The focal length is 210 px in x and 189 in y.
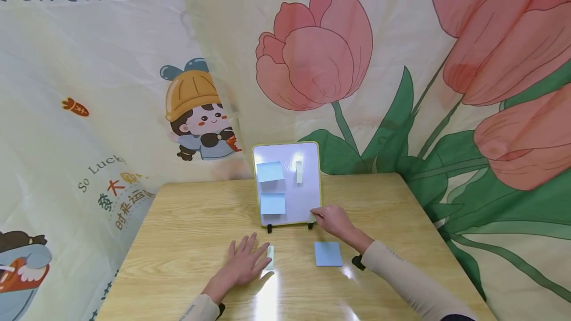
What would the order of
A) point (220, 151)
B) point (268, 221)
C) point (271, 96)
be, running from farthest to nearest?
point (220, 151) > point (268, 221) > point (271, 96)

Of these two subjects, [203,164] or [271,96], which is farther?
[203,164]

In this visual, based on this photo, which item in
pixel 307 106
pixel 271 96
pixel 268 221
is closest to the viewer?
pixel 271 96

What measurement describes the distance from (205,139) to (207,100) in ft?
0.494

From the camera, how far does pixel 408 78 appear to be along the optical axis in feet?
1.784

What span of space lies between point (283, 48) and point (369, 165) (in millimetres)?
595

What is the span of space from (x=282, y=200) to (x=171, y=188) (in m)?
0.465

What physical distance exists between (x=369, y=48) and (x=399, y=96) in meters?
0.180

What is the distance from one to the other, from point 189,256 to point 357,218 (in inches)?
22.22

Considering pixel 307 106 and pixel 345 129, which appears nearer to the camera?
pixel 307 106

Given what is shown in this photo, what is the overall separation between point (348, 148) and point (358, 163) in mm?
109

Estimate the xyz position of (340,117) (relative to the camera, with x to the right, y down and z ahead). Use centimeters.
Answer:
(16.6, -14.8, 65.2)

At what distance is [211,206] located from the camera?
78.2 centimetres

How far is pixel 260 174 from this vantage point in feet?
2.143

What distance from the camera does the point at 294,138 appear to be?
0.713 m

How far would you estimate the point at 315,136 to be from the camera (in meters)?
0.726

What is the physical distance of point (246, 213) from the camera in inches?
30.01

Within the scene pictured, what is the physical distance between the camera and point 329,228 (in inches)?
20.87

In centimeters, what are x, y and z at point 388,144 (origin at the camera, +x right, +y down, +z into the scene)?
(35.7, -6.2, 74.2)

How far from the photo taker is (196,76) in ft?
1.838

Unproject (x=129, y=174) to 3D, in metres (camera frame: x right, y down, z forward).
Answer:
(-0.586, 0.058, 0.782)

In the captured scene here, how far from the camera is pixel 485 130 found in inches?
22.17
